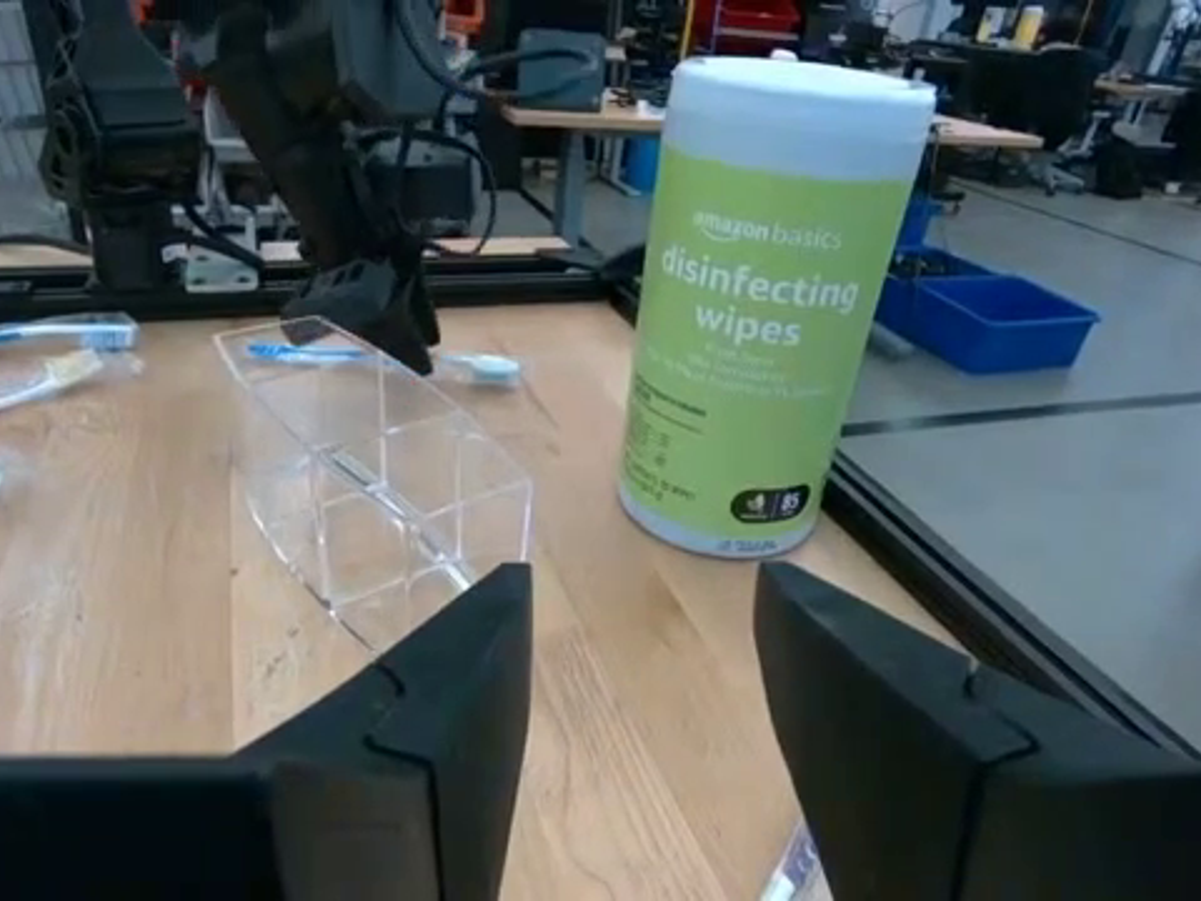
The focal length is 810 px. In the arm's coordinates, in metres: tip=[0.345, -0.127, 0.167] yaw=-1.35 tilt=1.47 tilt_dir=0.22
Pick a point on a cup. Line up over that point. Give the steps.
Cup: at (381, 476)
Spot straight below the gripper: below the image
Error right in the image: about -0.097 m
Error up in the image: about 0.285 m
Image right, in the arm's axes = (cos(yaw), sin(yaw)) = (cos(-1.35), sin(-1.35)) = (0.219, -0.976)
Image up, in the arm's axes = (-sin(yaw), cos(yaw)) = (0.976, 0.219)
Move = error right * image right + error up * image up = -0.097 * (0.219, -0.976) + 0.285 * (0.976, 0.219) = (0.257, 0.157) m
Goal = tip + move = (0.345, -0.127) + (0.257, 0.157) = (0.602, 0.030) m
Length of the move = sqrt(0.257^2 + 0.157^2) = 0.301 m
Lined up before the move (within 0.02 m)? 0.301 >= 0.02, so no
